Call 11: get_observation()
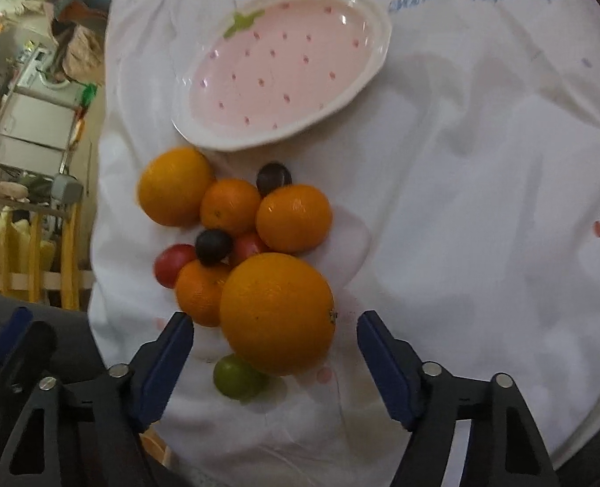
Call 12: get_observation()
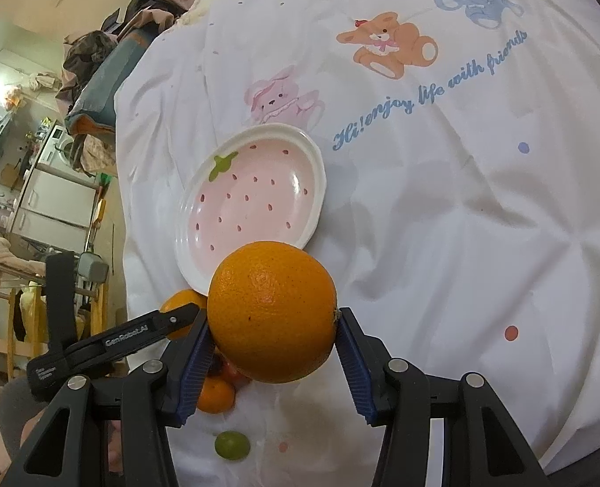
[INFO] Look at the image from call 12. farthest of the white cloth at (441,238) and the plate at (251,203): the plate
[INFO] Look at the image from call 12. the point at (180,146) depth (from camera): 39.0 cm
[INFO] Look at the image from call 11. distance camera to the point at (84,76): 52.7 cm
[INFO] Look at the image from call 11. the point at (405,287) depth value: 12.0 cm
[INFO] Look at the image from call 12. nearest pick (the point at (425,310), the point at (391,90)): the point at (425,310)
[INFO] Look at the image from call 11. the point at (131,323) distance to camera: 18.6 cm
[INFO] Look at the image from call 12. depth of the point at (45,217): 159.0 cm
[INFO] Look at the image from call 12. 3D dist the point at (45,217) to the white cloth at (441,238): 271.6 cm
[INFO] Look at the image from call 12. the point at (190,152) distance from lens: 37.3 cm
